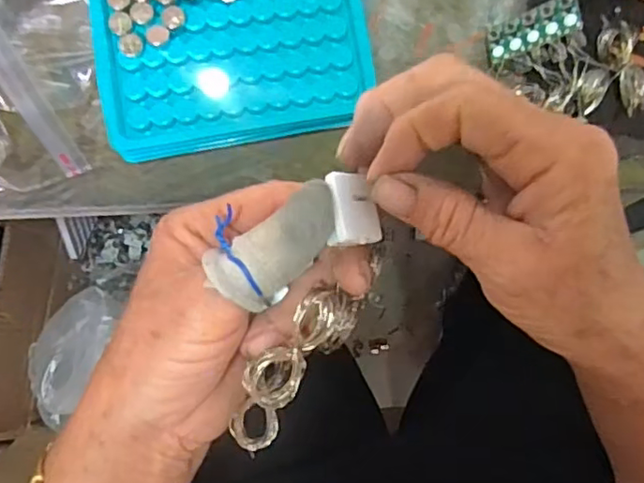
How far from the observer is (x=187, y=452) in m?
0.243

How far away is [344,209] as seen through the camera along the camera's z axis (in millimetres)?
220

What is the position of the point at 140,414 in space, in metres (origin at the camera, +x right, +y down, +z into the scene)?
(-0.067, 0.064, 0.222)

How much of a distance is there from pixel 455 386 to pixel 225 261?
1.143 ft

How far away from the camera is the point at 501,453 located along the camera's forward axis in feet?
1.611

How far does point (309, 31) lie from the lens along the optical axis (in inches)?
12.25

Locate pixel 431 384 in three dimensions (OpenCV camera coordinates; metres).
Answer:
(0.097, 0.127, 0.513)

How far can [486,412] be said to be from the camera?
50.1cm

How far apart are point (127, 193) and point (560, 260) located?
0.746 feet

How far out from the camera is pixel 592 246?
0.193 m

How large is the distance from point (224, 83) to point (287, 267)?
12.8 centimetres

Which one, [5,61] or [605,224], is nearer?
[605,224]

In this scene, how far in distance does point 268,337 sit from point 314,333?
0.019m

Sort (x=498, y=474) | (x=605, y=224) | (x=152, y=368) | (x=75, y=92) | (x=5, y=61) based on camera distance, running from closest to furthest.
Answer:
1. (x=605, y=224)
2. (x=152, y=368)
3. (x=5, y=61)
4. (x=75, y=92)
5. (x=498, y=474)

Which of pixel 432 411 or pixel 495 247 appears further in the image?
pixel 432 411

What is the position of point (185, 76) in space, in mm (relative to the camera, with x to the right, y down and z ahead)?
(-68, -82, 306)

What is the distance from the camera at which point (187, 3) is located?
0.309 metres

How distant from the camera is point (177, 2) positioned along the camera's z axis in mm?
308

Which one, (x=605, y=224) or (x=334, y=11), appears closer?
(x=605, y=224)

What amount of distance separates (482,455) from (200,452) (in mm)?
319

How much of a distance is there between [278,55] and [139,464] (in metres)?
0.202

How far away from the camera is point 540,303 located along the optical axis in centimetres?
20.2

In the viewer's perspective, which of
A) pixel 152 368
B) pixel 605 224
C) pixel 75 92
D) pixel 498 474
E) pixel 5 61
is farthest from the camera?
pixel 498 474
